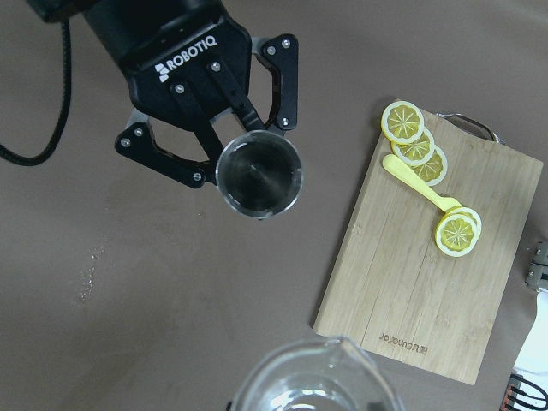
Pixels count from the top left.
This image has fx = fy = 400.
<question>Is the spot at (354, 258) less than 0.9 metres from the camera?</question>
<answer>yes</answer>
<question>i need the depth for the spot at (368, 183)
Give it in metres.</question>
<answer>0.520</answer>
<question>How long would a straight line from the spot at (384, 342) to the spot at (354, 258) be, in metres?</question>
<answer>0.118</answer>
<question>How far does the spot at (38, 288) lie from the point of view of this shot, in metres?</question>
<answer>0.468</answer>
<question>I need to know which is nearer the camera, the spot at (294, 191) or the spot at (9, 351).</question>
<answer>spot at (294, 191)</answer>
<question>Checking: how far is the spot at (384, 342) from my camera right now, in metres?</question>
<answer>0.518</answer>
